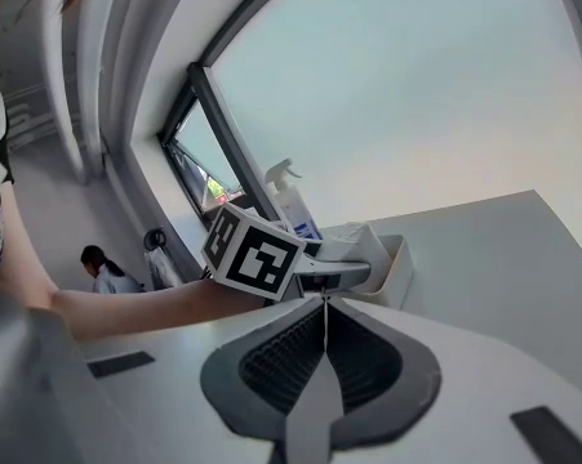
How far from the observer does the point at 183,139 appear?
1.485 m

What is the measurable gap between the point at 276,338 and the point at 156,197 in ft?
6.138

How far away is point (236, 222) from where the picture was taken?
17.7 centimetres

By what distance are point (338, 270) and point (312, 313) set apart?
0.133 meters

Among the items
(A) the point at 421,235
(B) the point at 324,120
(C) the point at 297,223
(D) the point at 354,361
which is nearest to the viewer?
(D) the point at 354,361

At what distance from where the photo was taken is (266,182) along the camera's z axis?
1.602 feet

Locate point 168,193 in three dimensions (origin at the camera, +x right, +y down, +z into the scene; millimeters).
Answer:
(-1080, -303, 1602)

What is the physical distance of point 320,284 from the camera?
229mm

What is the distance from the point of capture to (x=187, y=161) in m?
1.664

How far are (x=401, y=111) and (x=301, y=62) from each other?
0.465 metres

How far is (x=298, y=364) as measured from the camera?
9.3 cm

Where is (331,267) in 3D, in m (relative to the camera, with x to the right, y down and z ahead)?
(0.047, 0.043, 0.230)

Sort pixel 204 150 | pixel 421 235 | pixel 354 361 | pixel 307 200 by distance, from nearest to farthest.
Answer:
pixel 354 361 < pixel 421 235 < pixel 307 200 < pixel 204 150

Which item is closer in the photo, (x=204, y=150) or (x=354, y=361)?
(x=354, y=361)

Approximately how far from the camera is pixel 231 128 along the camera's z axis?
102.0cm

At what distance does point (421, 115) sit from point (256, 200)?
94.0 centimetres

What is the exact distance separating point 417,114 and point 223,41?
3.276 ft

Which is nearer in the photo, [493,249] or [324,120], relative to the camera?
[493,249]

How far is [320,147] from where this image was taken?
2.689 feet

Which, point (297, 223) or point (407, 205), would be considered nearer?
point (297, 223)

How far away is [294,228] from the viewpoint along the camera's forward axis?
1.667 feet

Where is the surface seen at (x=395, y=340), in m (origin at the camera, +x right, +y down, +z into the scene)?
(0.038, 0.043, 0.064)

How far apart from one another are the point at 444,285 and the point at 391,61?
710 mm
